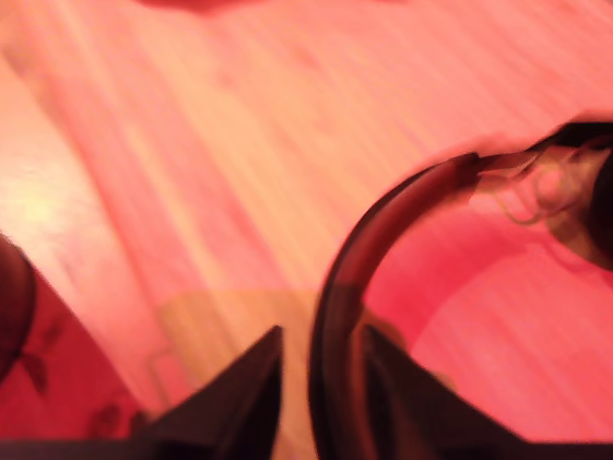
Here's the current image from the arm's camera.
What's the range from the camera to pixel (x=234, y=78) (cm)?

around 24 cm

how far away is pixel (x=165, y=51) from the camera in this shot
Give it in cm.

around 24 cm

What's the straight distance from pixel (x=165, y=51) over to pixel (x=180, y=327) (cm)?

around 14 cm

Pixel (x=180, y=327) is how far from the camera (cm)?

around 18 cm

